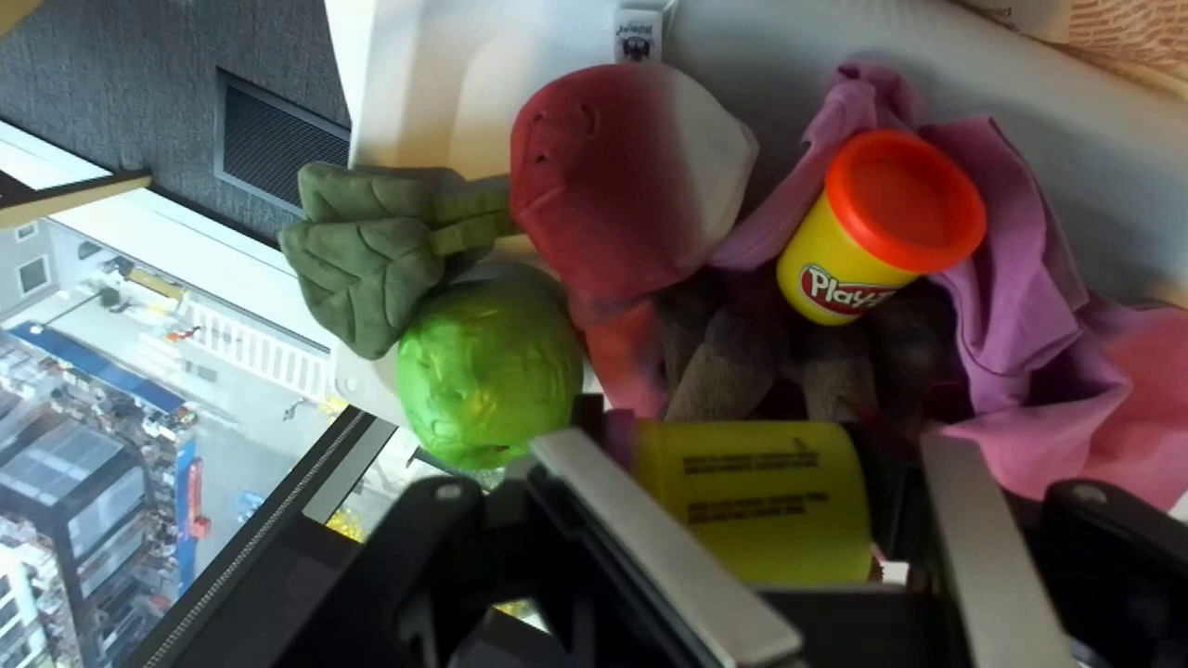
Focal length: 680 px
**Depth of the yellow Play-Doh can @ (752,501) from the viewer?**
5.2 in

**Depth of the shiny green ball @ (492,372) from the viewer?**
10.1 in

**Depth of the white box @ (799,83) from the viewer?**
9.1 in

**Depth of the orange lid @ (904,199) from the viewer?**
8.3 in

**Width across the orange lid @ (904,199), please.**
2.0 in

